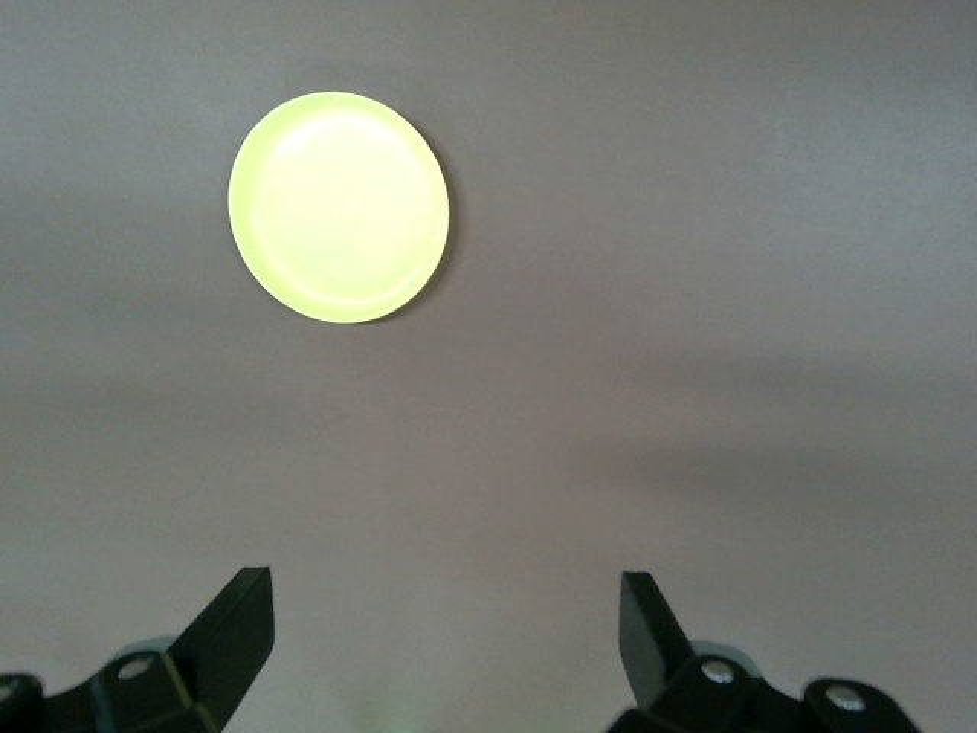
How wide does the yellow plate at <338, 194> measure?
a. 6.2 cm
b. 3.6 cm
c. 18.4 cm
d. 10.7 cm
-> c. 18.4 cm
